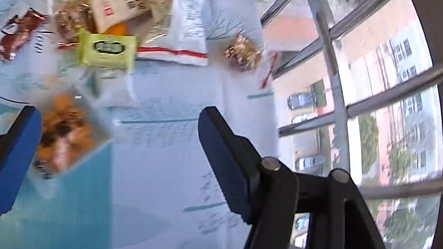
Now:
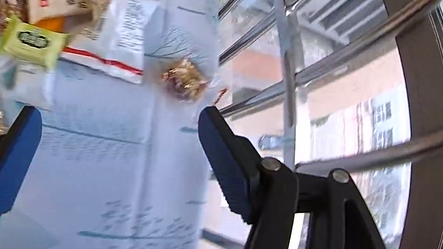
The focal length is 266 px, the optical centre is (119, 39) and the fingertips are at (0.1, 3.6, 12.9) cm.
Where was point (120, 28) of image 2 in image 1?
[185, 21]
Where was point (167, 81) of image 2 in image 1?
[230, 58]
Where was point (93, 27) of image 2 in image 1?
[162, 24]
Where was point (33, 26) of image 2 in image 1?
[103, 35]
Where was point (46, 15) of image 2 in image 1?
[112, 23]
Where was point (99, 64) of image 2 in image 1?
[171, 56]
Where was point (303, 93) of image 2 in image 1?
[339, 44]
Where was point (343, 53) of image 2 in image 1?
[366, 6]
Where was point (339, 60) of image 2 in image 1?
[364, 12]
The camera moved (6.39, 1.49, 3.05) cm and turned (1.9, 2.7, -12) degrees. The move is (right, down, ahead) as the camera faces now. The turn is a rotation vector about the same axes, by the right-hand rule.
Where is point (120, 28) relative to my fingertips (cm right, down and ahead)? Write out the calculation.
In image 1: (185, 21)
Lens distortion: small
Without the rotation = (185, 21) rotated by (-1.9, -2.7, 12) degrees = (173, 43)
Disparity in x = 173 − 120 = 53 px
Pixels from centre = 173 − 119 = 54 px
Depth = (focal length × move right − pixels from centre × move ahead) ÷ disparity = (266 × 6.39 − 54 × 3.05) ÷ 53 = (1699.74 − 164.7) ÷ 53 = 1535.04 ÷ 53 = 29.0 cm
Right of the camera = (x − centre x) × depth ÷ focal length = (120 − 119) × 29.0 ÷ 266 = 0.1 cm
Down from the camera = (y − centre y) × depth ÷ focal length = (28 − 39) × 29.0 ÷ 266 = -1.2 cm
From the fingertips = (right, down, depth) − fingertips = (0.1, -1.2, 29.0) − (0.1, 3.6, 12.9) = (0.0, -4.8, 16.1) cm
Between the fingers? no
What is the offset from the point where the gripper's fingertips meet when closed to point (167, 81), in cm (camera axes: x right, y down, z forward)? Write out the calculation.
In image 1: (230, 58)
Lens distortion: too large to triangulate
Depth ≈ 32.1 cm
Right of the camera ≈ 5.9 cm
Down from the camera ≈ 5.2 cm
From the fingertips = (right, down, depth) − fingertips = (5.9, 5.2, 32.1) − (0.1, 3.6, 12.9) = (5.8, 1.6, 19.2) cm
Between the fingers? no
